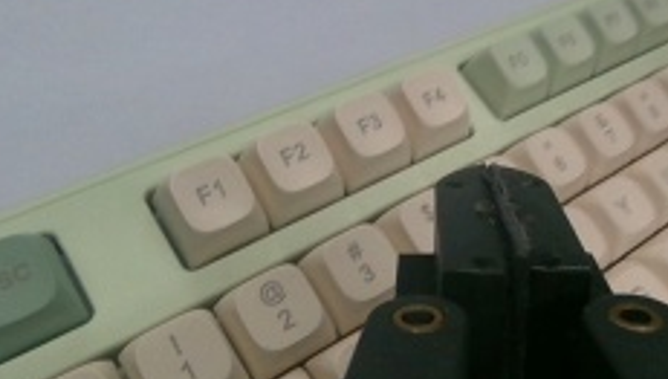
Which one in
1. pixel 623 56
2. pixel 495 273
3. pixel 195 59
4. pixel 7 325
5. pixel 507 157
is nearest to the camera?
pixel 495 273

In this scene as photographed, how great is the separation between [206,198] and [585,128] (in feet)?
0.301

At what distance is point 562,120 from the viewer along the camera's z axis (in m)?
0.160

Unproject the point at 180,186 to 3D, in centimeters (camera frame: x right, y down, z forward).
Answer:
(-2.8, 0.0, 12.4)

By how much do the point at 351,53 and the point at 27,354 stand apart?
13.0 centimetres

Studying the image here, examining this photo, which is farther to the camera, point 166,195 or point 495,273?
point 166,195

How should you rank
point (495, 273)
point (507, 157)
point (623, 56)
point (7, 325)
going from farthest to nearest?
point (623, 56), point (507, 157), point (7, 325), point (495, 273)

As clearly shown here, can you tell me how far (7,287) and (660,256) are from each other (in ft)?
0.435

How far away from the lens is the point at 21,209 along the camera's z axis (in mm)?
128

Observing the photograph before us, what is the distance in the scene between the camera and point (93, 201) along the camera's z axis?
0.428ft

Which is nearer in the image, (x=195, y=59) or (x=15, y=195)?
(x=15, y=195)

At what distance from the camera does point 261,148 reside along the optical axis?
13.0cm

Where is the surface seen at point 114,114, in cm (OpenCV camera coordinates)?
(-5.9, -2.0, 18.1)

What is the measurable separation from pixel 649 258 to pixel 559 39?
6.3 cm

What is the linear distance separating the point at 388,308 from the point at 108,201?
0.255 feet

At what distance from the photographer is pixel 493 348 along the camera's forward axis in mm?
75

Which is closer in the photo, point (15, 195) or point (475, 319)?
point (475, 319)

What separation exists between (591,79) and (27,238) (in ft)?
0.460

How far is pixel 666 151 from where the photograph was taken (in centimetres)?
15.4

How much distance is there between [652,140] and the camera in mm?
156

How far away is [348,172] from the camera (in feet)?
0.451

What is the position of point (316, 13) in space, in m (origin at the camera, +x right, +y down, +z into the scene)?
(-0.005, -0.059, 0.214)

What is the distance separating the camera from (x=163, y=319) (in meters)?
0.120
